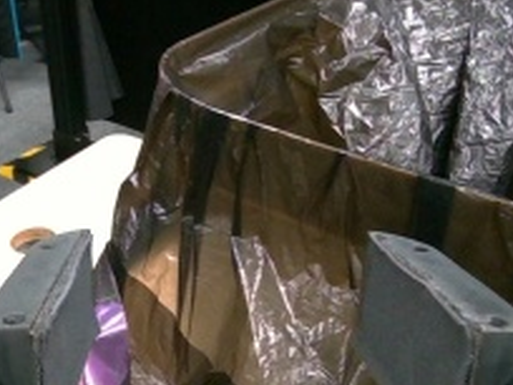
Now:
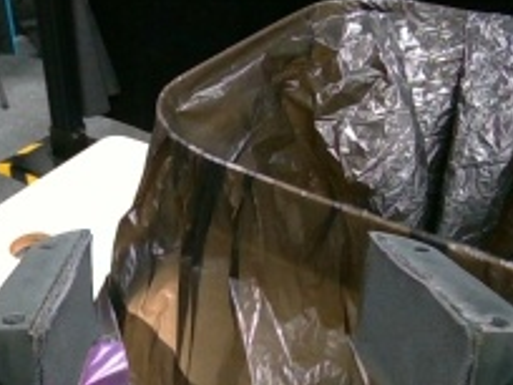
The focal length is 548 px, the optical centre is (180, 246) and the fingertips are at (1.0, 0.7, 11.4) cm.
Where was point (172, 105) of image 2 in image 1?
[175, 68]
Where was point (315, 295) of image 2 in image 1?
[319, 251]
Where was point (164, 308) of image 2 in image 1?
[165, 271]
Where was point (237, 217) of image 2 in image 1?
[240, 172]
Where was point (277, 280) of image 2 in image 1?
[280, 237]
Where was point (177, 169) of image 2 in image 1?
[179, 125]
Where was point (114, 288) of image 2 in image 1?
[114, 252]
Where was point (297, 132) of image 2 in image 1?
[302, 110]
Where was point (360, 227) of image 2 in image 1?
[365, 175]
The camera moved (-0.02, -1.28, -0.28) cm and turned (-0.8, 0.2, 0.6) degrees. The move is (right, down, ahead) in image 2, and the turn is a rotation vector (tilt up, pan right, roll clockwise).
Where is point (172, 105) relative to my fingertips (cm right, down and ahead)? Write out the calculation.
Match in image 1: (175, 68)
Lens distortion: small
Corrected for the turn = (175, 68) rotated by (0.8, -0.2, -0.6) degrees = (171, 60)
Parallax in y = 60 − 105 = -45 px
Pixels from centre = 60 − 246 = -186 px
Depth = (focal length × move down − pixels from centre × move ahead) / parallax = (548 × (-1.28) − (-186) × (-0.28)) / (-45) = (-701.44 − 52.08) / (-45) = -753.52 / (-45) = 16.7 cm
Right of the camera = (x − centre x) × depth / focal length = (172 − 180) × 16.7 / 548 = -0.2 cm
Down from the camera = (y − centre y) × depth / focal length = (105 − 246) × 16.7 / 548 = -4.3 cm
From the fingertips = (right, down, depth) − fingertips = (-0.2, -4.3, 16.7) − (1.0, 0.7, 11.4) = (-1.2, -5.0, 5.3) cm
Between the fingers? no
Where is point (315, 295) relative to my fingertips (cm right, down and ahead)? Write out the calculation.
Match in image 1: (319, 251)
Lens distortion: small
Corrected for the turn = (319, 251) rotated by (0.8, -0.2, -0.6) degrees = (317, 242)
Parallax in y = 242 − 295 = -53 px
Pixels from centre = 242 − 246 = -4 px
Depth = (focal length × move down − pixels from centre × move ahead) / parallax = (548 × (-1.28) − (-4) × (-0.28)) / (-53) = (-701.44 − 1.12) / (-53) = -702.56 / (-53) = 13.3 cm
Right of the camera = (x − centre x) × depth / focal length = (315 − 180) × 13.3 / 548 = 3.3 cm
Down from the camera = (y − centre y) × depth / focal length = (295 − 246) × 13.3 / 548 = 1.2 cm
From the fingertips = (right, down, depth) − fingertips = (3.3, 1.2, 13.3) − (1.0, 0.7, 11.4) = (2.3, 0.5, 1.9) cm
Between the fingers? no
